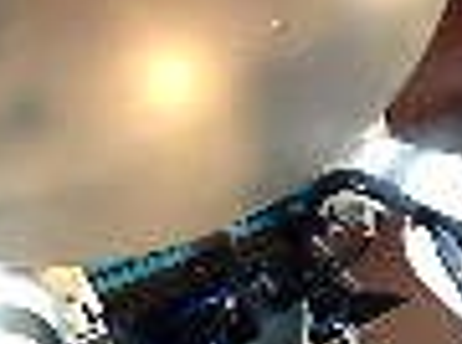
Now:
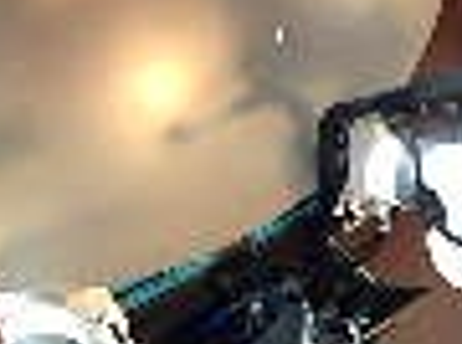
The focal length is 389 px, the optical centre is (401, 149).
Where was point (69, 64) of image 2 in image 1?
[63, 37]
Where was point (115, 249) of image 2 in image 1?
[102, 224]
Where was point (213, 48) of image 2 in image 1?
[209, 32]
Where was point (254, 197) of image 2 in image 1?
[237, 187]
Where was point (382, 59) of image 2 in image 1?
[382, 55]
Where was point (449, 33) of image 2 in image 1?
[451, 34]
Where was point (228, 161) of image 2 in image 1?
[213, 148]
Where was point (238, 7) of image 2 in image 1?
out of view
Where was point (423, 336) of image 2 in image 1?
out of view
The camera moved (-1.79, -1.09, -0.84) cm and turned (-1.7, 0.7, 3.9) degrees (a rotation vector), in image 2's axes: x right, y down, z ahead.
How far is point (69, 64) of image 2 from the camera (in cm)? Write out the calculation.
Match in image 1: (63, 37)
Lens distortion: too large to triangulate
Estimated depth ~ 25.3 cm
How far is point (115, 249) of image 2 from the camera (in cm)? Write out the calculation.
Match in image 1: (102, 224)
Lens distortion: too large to triangulate
Estimated depth ~ 30.3 cm
